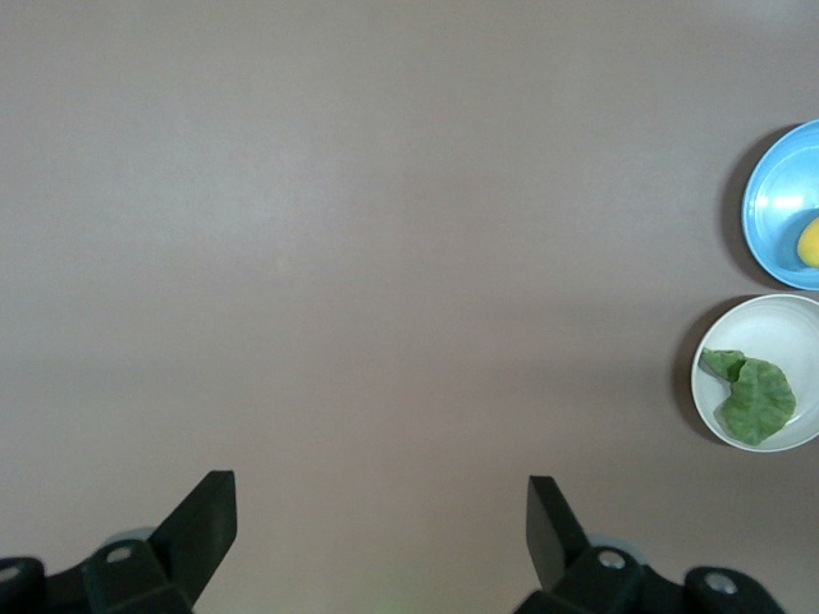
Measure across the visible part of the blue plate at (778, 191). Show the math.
Real size: about 16.4 cm
Edge pixels: (779, 138), (779, 280)
Size in the image = 280 - 138 = 142 px
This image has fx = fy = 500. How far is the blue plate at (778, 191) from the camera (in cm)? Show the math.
Distance = focal length * real size / size in the image = 500 * 16.4 / 142 = 57.7 cm
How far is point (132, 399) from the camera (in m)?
0.629
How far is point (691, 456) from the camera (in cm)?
63.8
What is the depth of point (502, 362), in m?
0.621
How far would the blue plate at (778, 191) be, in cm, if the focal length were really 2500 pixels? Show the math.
Distance = focal length * real size / size in the image = 2500 * 16.4 / 142 = 288.7 cm
